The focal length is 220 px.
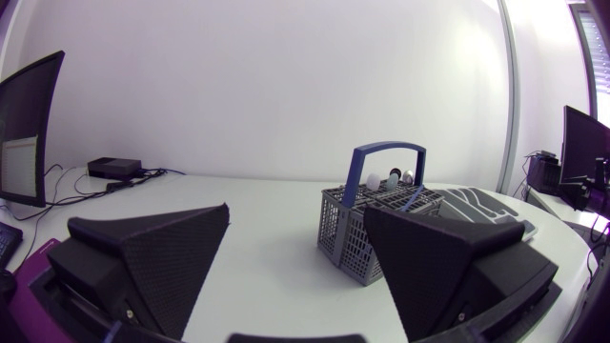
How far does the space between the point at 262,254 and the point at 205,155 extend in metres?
0.526

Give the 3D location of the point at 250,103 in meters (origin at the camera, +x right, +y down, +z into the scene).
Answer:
(-0.164, -0.186, 0.745)

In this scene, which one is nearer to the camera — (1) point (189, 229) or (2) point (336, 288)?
(1) point (189, 229)

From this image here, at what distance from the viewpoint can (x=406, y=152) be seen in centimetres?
84.8

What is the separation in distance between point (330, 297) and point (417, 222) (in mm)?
269

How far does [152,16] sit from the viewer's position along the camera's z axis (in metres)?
0.615

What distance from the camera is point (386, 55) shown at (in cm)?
75.1

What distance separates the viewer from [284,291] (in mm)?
276

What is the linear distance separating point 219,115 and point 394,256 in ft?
2.493

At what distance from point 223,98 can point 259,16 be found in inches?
13.37

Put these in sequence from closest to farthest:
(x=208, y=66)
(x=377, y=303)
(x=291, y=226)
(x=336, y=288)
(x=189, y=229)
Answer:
(x=189, y=229) < (x=377, y=303) < (x=336, y=288) < (x=291, y=226) < (x=208, y=66)

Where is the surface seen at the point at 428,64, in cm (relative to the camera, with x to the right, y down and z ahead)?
(59.2, -40.7, 77.3)

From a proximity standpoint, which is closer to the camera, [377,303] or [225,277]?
[377,303]

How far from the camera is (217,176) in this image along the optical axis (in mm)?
790

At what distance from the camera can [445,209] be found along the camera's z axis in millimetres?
488

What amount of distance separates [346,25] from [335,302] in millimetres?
859

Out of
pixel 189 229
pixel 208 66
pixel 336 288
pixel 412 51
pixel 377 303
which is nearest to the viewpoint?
pixel 189 229

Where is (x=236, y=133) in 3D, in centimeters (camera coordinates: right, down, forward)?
(-21.5, -7.8, 76.3)

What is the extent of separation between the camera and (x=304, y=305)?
24.9 cm

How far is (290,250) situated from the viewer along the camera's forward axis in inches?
15.11

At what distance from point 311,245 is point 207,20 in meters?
0.825

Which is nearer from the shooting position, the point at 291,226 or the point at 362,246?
the point at 362,246

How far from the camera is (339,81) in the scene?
75.9 cm
